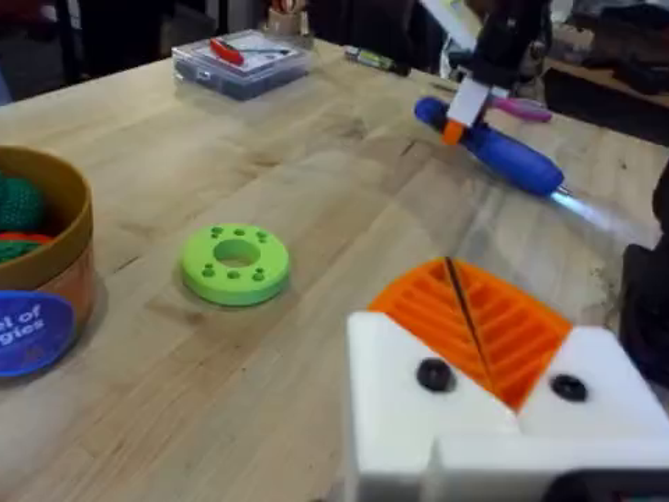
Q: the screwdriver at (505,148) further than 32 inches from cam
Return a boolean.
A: false
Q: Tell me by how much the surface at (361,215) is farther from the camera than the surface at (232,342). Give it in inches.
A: 6.5 inches
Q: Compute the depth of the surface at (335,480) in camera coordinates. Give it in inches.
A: 11.5 inches
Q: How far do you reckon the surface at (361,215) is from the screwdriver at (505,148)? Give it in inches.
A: 8.8 inches
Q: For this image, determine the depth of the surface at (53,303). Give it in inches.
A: 11.3 inches
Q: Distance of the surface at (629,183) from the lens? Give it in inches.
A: 27.6 inches
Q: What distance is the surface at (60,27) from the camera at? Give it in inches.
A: 95.8 inches
